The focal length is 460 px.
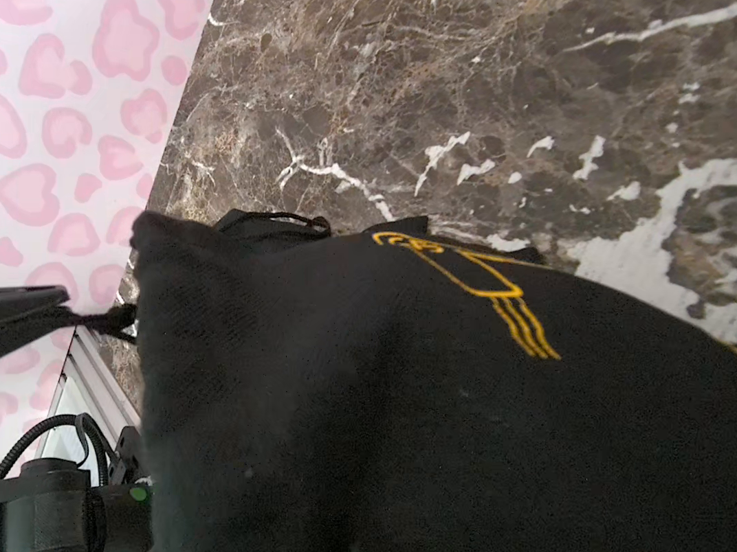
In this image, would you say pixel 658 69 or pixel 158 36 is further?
pixel 158 36

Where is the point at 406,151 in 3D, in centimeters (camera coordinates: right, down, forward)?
(2.0, -7.5, 32.1)

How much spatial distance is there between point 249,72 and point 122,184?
25.5 centimetres

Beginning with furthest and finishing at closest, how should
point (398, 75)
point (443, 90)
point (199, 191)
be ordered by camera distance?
point (199, 191) > point (398, 75) > point (443, 90)

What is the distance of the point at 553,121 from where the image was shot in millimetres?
274

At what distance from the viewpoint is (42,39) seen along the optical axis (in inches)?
17.96

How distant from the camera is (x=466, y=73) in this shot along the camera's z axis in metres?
0.308

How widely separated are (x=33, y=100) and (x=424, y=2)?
43.3cm

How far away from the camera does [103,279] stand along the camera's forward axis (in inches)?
23.03

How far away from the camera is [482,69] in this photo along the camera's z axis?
0.303m

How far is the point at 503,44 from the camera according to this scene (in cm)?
30.0

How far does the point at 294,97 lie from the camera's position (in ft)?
1.304

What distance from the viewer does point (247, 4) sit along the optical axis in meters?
0.469

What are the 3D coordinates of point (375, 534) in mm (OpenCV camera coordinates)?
(1, 48, 92)

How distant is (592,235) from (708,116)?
2.33 inches

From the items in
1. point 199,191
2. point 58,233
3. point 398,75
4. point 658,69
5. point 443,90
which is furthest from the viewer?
point 58,233

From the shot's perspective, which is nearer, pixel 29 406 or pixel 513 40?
pixel 513 40

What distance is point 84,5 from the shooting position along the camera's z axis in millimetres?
478

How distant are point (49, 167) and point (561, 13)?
20.71 inches

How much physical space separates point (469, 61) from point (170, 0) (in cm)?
43.3

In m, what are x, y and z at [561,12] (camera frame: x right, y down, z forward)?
(0.096, -0.129, 0.285)

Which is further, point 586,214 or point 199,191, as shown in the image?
point 199,191

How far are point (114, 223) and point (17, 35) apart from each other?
0.225 metres
